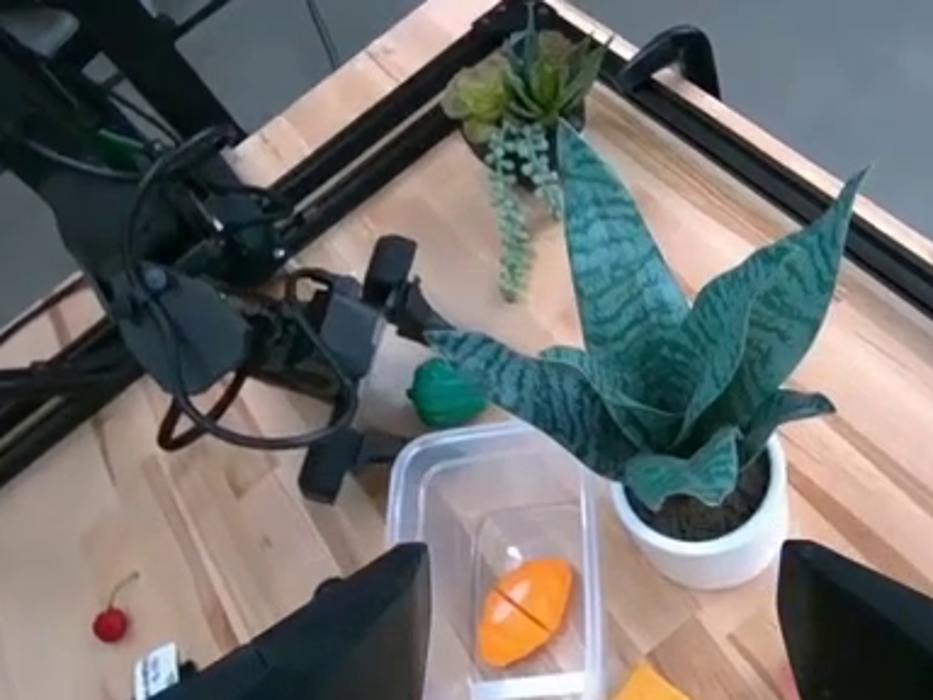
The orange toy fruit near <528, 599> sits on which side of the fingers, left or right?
Left

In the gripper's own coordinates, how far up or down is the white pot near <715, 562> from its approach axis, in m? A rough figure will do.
Down by 0.15 meters

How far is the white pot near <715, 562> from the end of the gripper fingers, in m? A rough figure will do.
0.33 meters

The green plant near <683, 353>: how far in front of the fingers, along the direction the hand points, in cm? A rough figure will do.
26 centimeters

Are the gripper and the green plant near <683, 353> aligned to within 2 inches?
No

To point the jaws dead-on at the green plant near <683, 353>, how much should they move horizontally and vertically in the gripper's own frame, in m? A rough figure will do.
Right by 0.06 meters / down by 0.04 meters

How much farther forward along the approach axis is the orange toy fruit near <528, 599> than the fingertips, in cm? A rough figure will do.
31 centimeters

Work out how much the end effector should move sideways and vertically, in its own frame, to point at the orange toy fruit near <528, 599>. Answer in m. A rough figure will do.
Left by 0.02 meters / down by 0.20 meters

